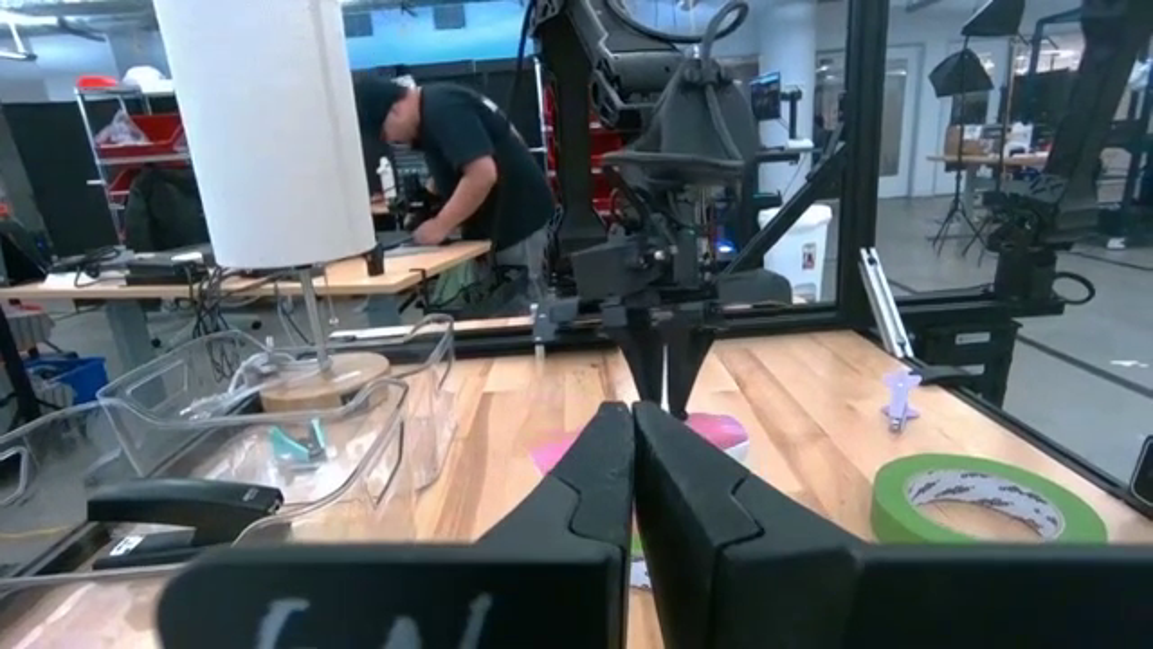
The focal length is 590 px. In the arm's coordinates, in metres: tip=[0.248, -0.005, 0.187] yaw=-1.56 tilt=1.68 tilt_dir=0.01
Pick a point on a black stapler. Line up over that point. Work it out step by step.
Black stapler: at (213, 507)
Going straight down, the gripper lands: below the image
Offset right in the image ≈ -0.280 m
Offset up in the image ≈ 0.261 m
Image right, in the arm's axes = (cos(yaw), sin(yaw)) = (cos(-1.56), sin(-1.56)) = (0.011, -1.000)
Image up, in the arm's axes = (-sin(yaw), cos(yaw)) = (1.000, 0.011)
Move = offset right * image right + offset up * image up = -0.280 * (0.011, -1.000) + 0.261 * (1.000, 0.011) = (0.258, 0.283) m
Target = tip + move = (0.248, -0.005) + (0.258, 0.283) = (0.506, 0.278) m
Length of the move = sqrt(0.258^2 + 0.283^2) = 0.383 m
Lined up before the move (within 0.02 m)? 0.383 >= 0.02, so no
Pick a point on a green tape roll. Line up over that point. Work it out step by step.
Green tape roll: at (919, 480)
Going straight down, the gripper lands: below the image
Offset right in the image ≈ 0.213 m
Offset up in the image ≈ 0.264 m
Image right, in the arm's axes = (cos(yaw), sin(yaw)) = (cos(-1.56), sin(-1.56)) = (0.011, -1.000)
Image up, in the arm's axes = (-sin(yaw), cos(yaw)) = (1.000, 0.011)
Move = offset right * image right + offset up * image up = 0.213 * (0.011, -1.000) + 0.264 * (1.000, 0.011) = (0.266, -0.210) m
Target = tip + move = (0.248, -0.005) + (0.266, -0.210) = (0.514, -0.215) m
Length of the move = sqrt(0.266^2 + (-0.210)^2) = 0.339 m
Lined up before the move (within 0.02 m)? 0.339 >= 0.02, so no
